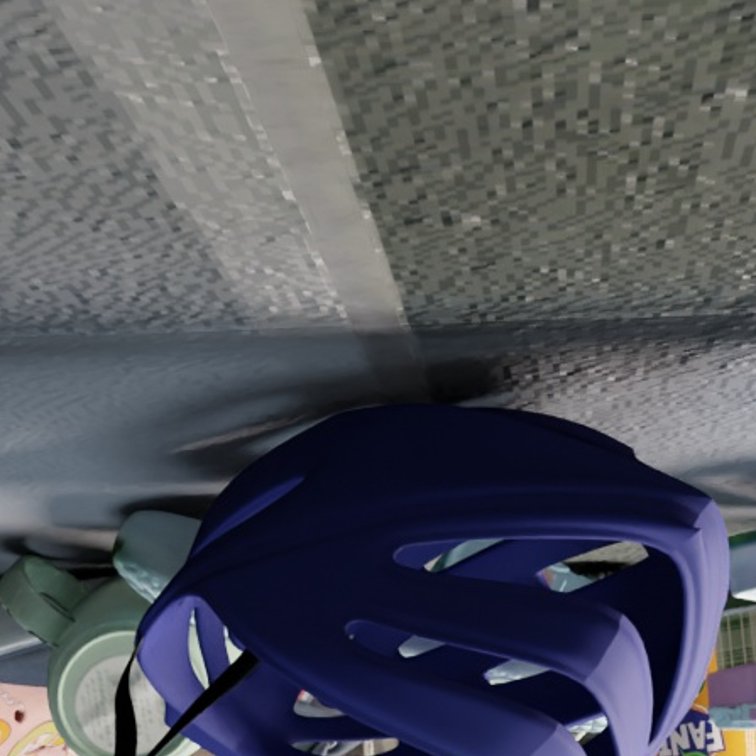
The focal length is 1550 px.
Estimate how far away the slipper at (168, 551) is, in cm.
62.5
